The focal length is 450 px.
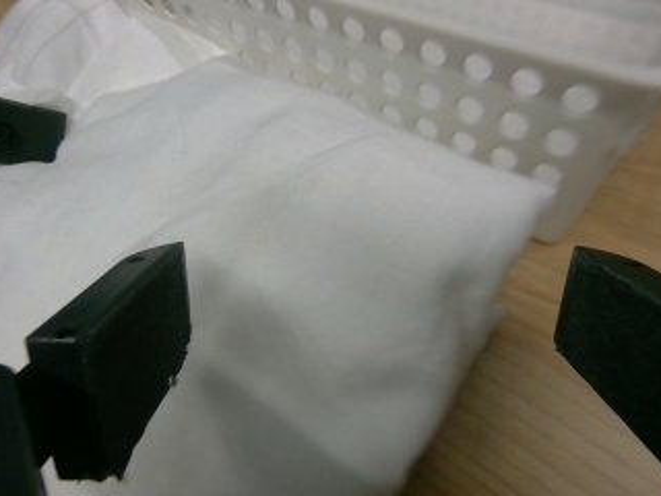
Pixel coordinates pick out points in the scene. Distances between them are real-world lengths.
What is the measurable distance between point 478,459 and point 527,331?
4.8cm

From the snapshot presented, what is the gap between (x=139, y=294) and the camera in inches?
2.86

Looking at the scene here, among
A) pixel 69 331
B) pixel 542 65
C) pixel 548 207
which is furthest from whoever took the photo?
pixel 548 207

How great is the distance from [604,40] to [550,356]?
0.192 m

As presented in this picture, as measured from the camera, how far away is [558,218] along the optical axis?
0.532 ft

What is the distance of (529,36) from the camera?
25.3 centimetres

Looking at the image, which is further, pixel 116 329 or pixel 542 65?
pixel 542 65

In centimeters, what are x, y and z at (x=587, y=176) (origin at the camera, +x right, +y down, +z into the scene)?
(8.1, -2.3, 14.2)

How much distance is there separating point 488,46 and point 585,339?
0.276 ft

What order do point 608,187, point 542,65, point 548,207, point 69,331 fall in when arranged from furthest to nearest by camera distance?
point 608,187 → point 548,207 → point 542,65 → point 69,331

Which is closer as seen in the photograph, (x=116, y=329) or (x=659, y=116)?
(x=116, y=329)

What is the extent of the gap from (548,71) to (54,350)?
0.130 metres

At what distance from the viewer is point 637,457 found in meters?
0.133

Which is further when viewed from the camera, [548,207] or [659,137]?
[659,137]

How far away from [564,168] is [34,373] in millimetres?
149

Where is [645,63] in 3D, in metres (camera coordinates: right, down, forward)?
(0.164, -0.096, 0.232)

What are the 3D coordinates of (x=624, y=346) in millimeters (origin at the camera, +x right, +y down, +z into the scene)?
(51, 17, 78)

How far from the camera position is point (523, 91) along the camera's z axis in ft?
0.431

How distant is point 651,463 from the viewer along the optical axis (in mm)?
132

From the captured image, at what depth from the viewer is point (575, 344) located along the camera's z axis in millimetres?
90

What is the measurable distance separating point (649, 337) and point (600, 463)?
8.2 cm

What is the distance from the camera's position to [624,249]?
17.2cm

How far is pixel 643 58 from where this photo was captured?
234 millimetres
